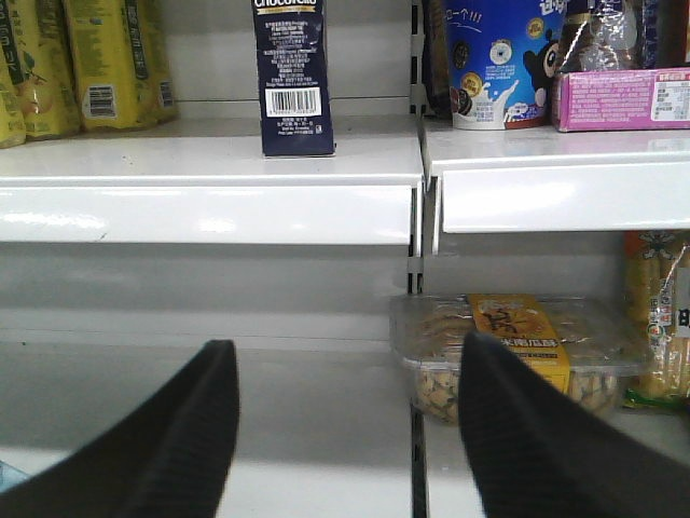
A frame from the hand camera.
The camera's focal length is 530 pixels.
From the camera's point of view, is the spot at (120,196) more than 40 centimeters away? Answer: No
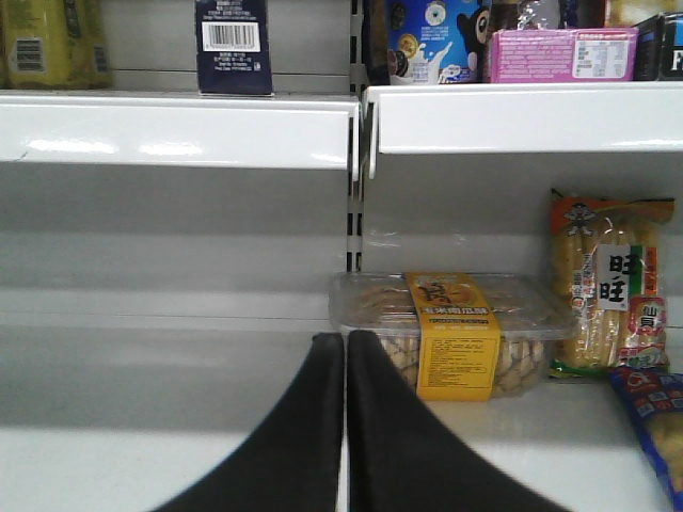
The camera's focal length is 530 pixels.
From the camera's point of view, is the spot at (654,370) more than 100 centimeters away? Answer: No
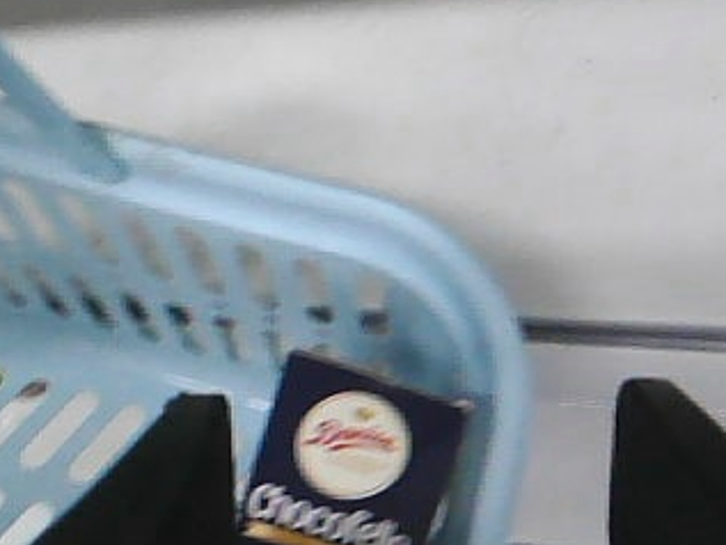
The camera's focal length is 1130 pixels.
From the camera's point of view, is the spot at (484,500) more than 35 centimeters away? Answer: No
